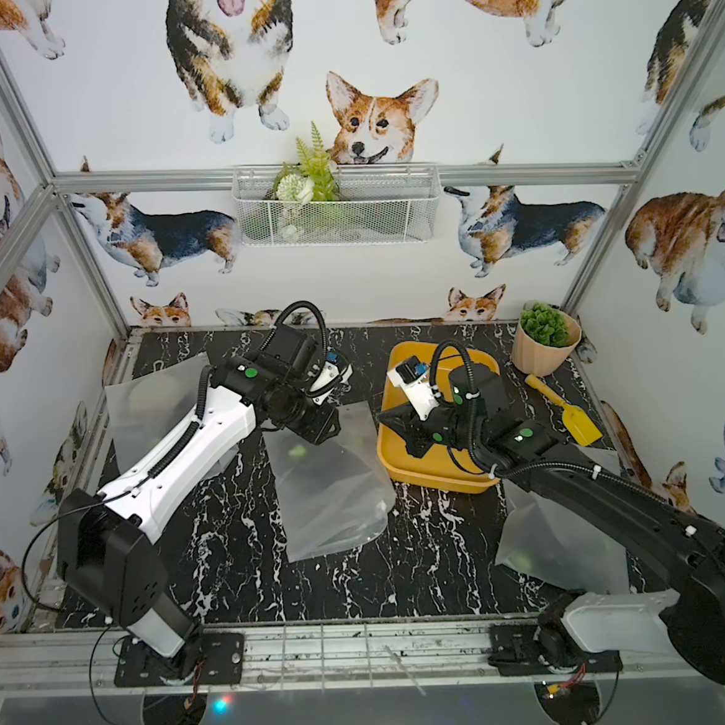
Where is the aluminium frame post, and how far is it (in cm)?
(45, 205), 92.0 cm
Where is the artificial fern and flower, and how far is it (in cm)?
(310, 179), 83.4 cm
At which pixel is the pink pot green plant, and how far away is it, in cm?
(545, 337), 105.7 cm
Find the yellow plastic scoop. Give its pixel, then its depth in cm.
(577, 423), 102.3 cm
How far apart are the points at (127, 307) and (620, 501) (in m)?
1.15
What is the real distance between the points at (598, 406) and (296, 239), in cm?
83.4
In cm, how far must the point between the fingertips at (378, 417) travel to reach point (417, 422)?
10.6
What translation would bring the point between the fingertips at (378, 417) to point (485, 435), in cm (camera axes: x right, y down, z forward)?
12.1, 0.4, -18.3
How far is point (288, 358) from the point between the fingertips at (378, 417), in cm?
24.4
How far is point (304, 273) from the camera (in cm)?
115.7
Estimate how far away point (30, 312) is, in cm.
87.6
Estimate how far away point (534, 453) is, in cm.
57.1
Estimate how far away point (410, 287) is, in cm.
120.3
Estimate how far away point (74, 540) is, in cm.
44.2
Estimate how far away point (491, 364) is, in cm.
107.0
